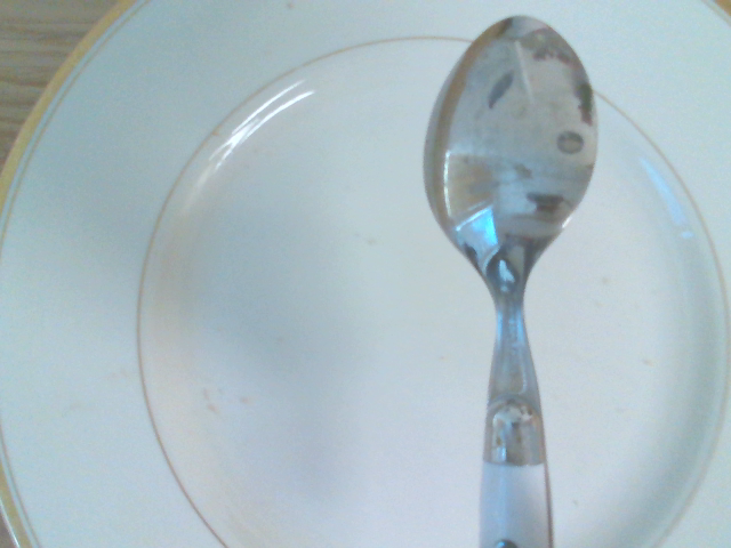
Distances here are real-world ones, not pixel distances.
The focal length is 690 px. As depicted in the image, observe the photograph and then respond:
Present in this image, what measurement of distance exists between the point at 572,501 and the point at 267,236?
11.3 centimetres

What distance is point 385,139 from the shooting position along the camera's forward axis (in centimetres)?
19.8

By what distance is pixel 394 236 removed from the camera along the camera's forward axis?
19.6 centimetres

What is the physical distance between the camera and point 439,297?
0.195m

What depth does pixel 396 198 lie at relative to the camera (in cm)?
19.7

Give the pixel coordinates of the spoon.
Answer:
(511,172)

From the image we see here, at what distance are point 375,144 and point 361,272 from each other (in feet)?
0.121

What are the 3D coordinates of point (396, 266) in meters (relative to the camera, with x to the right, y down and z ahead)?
(0.008, 0.000, 0.195)

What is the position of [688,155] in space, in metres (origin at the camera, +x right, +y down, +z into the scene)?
(0.091, -0.032, 0.199)

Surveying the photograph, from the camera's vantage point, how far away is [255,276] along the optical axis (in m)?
0.194

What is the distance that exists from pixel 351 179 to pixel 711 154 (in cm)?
10.2

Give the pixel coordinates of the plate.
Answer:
(284, 341)

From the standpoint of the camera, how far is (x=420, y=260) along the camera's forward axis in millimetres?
196

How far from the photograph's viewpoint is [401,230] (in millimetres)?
196

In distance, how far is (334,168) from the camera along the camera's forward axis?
7.73 inches
